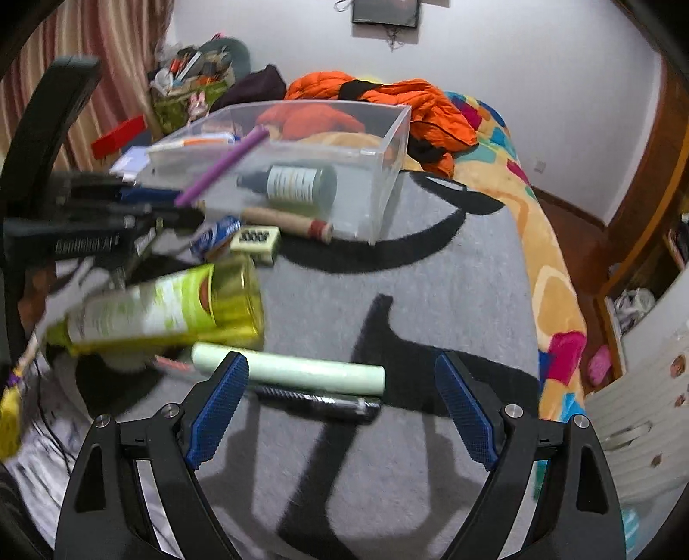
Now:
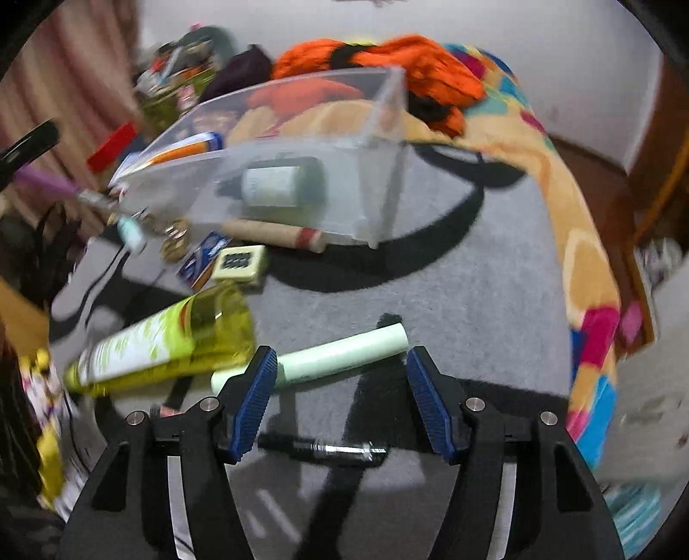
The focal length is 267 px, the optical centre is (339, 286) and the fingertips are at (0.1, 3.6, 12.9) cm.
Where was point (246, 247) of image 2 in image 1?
[264, 227]
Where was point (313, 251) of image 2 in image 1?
[322, 241]
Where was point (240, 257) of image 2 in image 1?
[258, 234]
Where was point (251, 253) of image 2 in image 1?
[269, 233]
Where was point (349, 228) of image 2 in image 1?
[353, 227]
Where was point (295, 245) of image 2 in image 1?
[306, 233]
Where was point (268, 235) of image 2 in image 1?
[283, 222]
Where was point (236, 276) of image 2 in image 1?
[254, 248]
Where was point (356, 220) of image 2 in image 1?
[361, 221]
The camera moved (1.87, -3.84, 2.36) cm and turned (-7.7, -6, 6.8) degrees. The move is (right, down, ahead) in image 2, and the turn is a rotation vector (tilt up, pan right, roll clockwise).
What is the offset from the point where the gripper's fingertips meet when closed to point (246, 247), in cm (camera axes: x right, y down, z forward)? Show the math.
Same point in image 1: (264, 227)
Lens distortion: small
With the camera's turn undone = (264, 227) rotated by (7.7, 6, -6.8) degrees = (283, 198)
Parallax in y = 198 - 247 = -49 px
Pixels from centre = 198 - 286 = -88 px
Depth = (focal length * move down - pixels from centre * move ahead) / parallax = (267 * (-3.84) - (-88) * 2.36) / (-49) = (-1025.28 - (-207.68)) / (-49) = -817.6 / (-49) = 16.7 cm
Right of the camera ~ -6.1 cm
Down from the camera ~ -2.5 cm
Offset = (right, down, depth) - fingertips = (-6.1, -2.5, 16.7) - (0.1, 3.6, 12.9) = (-6.2, -6.1, 3.8) cm
Would closing now pinch that exact spot? no
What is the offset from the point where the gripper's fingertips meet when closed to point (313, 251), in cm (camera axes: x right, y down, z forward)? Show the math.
Same point in image 1: (322, 241)
Lens distortion: small
With the camera's turn undone = (322, 241) rotated by (7.7, 6, -6.8) degrees = (342, 204)
Parallax in y = 204 - 251 = -47 px
Pixels from centre = 204 - 286 = -82 px
Depth = (focal length * move down - pixels from centre * move ahead) / parallax = (267 * (-3.84) - (-82) * 2.36) / (-47) = (-1025.28 - (-193.52)) / (-47) = -831.76 / (-47) = 17.7 cm
Right of the camera = (x - centre x) * depth / focal length = (313 - 339) * 17.7 / 267 = -1.7 cm
Down from the camera = (y - centre y) * depth / focal length = (251 - 286) * 17.7 / 267 = -2.3 cm
Offset = (right, down, depth) - fingertips = (-1.7, -2.3, 17.7) - (0.1, 3.6, 12.9) = (-1.8, -5.9, 4.8) cm
Would closing now pinch that exact spot? no
